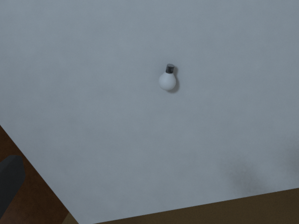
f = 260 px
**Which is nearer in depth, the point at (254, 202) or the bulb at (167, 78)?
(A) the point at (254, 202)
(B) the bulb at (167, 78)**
(B) the bulb at (167, 78)

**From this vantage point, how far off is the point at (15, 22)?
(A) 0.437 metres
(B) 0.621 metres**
(A) 0.437 metres

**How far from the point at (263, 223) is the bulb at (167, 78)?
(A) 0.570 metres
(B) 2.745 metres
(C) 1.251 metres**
(C) 1.251 metres

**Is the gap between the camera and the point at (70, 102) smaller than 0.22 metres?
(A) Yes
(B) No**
(B) No

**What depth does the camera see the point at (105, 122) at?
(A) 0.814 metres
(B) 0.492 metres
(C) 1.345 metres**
(B) 0.492 metres

